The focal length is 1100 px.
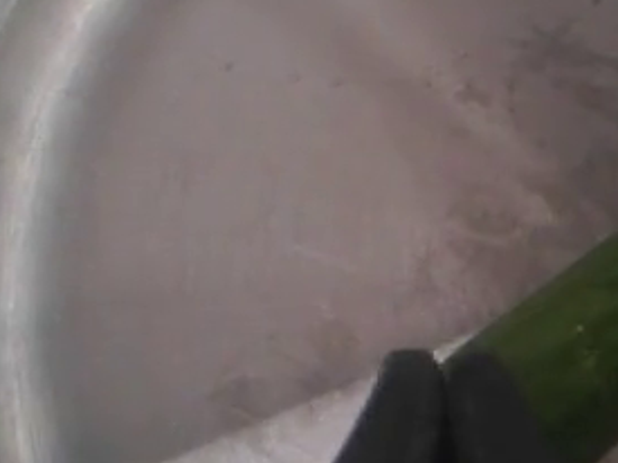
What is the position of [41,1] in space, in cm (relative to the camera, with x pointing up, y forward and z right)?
(4.6, 22.5, -5.3)

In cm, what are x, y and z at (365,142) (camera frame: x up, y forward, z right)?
(1.7, 21.2, 1.1)

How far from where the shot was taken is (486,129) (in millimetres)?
212

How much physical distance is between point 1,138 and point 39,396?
5.1 centimetres

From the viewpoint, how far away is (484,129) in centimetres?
21.2

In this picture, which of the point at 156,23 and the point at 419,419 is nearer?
the point at 419,419

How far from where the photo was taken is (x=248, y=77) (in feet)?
0.718

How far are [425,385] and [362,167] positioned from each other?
0.108 meters

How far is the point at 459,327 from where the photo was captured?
7.85 inches

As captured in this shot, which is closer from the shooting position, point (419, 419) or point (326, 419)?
point (419, 419)

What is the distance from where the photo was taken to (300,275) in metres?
0.204

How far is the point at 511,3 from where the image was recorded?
0.222 metres

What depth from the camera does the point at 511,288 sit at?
20.1cm

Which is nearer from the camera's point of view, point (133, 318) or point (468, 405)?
point (468, 405)

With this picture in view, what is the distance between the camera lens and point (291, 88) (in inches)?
8.58

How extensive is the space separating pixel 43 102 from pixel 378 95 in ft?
0.212

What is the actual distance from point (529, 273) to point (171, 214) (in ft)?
0.220

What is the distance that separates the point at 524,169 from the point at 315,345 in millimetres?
52

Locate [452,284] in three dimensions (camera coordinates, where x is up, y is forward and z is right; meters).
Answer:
(-0.010, 0.202, 0.026)

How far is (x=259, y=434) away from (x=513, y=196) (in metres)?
0.063

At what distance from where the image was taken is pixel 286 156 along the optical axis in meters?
0.212
